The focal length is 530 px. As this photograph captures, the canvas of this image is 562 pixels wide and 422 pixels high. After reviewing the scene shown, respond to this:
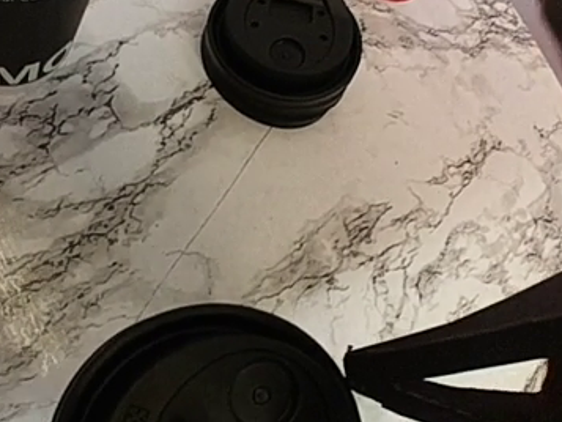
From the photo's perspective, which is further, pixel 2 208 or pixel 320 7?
pixel 320 7

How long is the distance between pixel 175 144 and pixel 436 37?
24.7 centimetres

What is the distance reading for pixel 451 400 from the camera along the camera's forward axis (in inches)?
5.57

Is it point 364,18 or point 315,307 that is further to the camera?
point 364,18

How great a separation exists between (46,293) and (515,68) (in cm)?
42.6

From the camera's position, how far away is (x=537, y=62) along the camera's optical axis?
471 millimetres

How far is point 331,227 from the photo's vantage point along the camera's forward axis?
0.296 metres

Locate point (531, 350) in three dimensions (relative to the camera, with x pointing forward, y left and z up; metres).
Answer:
(0.116, -0.061, -0.033)

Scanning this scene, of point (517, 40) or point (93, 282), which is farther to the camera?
point (517, 40)

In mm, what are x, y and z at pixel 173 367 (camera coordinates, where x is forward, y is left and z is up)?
(122, 25, -38)

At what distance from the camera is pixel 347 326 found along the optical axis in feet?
0.925

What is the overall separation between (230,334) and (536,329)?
0.246ft

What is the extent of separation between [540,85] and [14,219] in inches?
17.93

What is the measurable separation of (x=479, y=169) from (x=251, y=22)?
202 millimetres

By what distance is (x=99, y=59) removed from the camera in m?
0.263

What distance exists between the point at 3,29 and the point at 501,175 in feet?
1.138

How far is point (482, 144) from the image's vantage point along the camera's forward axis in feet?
1.261

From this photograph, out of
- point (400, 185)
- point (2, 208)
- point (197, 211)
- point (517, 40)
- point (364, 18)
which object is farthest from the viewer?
point (517, 40)

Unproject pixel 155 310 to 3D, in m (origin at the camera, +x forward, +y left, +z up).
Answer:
(0.237, 0.058, -0.046)

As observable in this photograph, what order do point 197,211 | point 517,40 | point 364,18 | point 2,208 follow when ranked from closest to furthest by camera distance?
point 2,208 → point 197,211 → point 364,18 → point 517,40

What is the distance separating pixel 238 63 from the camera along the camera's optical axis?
0.270 meters

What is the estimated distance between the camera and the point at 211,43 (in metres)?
0.275

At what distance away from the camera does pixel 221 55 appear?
0.274 metres
